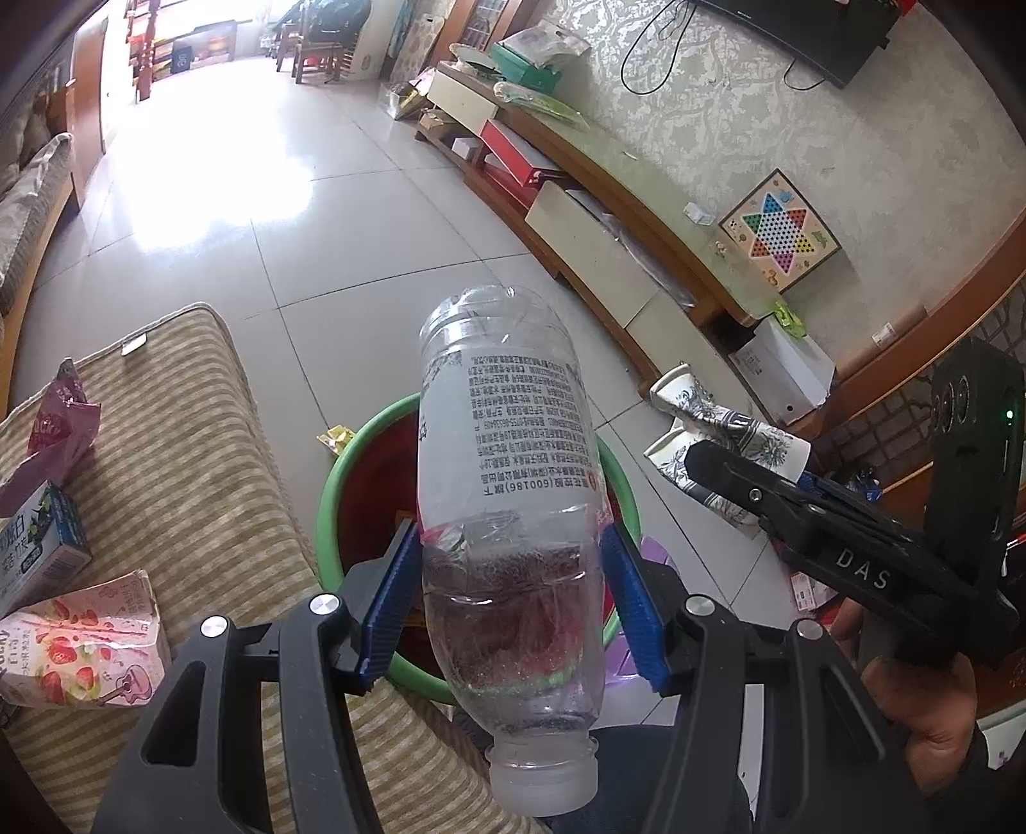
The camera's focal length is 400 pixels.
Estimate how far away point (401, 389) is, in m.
0.785
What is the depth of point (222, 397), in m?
0.212
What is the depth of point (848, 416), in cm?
82.5
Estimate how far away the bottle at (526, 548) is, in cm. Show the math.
Real span ≈ 4.4 cm
Edge pixels: (423, 553), (598, 546)
Span in pixels = √((598 − 423)² + (553 − 546)²) = 175 px
Distance = focal length × real span ÷ span in pixels = 400 × 4.4 ÷ 175 = 10.1 cm
